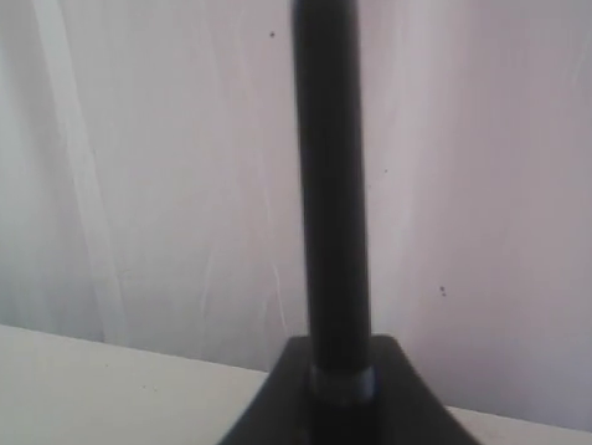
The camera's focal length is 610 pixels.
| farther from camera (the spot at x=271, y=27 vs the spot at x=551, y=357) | spot at x=271, y=27 |
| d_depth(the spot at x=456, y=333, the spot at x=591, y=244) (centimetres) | 9.9 |
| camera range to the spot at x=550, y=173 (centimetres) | 61.5 |
